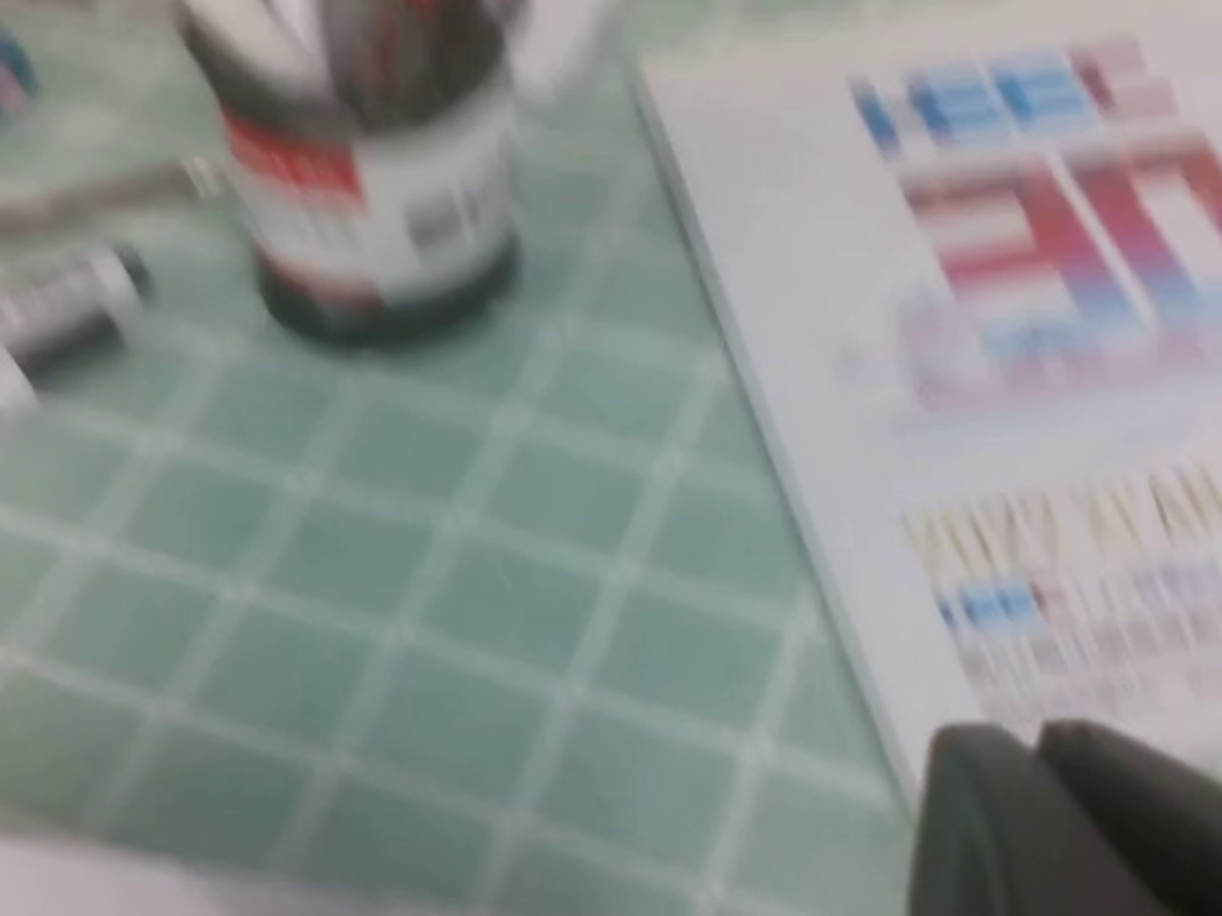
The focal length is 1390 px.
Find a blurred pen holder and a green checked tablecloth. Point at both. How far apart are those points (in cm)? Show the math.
Blurred pen holder: at (383, 199), depth ≈ 36.8 cm
Green checked tablecloth: at (440, 624), depth ≈ 35.9 cm
Offset in the image plane ≈ 11.3 cm
Depth offset = 36.8 − 35.9 = 0.9 cm
Distance = √(offset in the image plane² + depth offset²) = √(11.3² + 0.9²) = 11.3 cm
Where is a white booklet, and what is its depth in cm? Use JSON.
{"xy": [1039, 348], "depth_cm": 38.0}
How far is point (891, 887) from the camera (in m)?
0.311
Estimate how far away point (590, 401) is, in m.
0.398
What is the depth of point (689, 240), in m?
0.431
